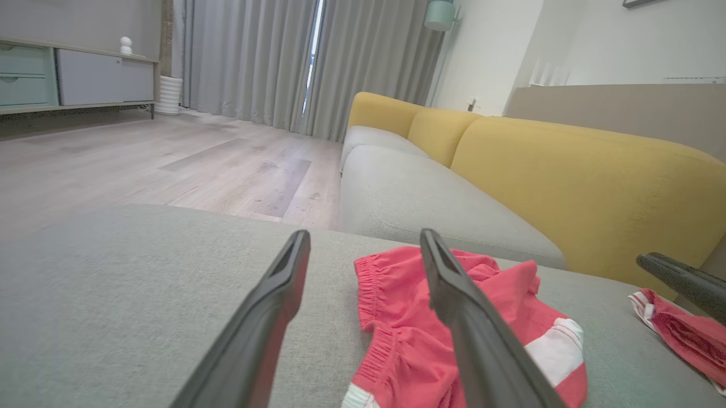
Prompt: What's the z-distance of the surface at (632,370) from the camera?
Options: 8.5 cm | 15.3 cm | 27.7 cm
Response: 27.7 cm

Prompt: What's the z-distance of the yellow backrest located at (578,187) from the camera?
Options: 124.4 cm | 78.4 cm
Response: 78.4 cm

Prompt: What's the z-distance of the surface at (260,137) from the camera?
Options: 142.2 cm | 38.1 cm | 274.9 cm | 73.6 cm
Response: 274.9 cm

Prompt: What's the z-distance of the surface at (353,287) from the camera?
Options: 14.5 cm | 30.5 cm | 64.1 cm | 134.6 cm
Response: 30.5 cm

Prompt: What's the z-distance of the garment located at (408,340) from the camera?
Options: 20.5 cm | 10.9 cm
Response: 20.5 cm

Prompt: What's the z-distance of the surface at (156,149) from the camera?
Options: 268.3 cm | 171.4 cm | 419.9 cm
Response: 171.4 cm

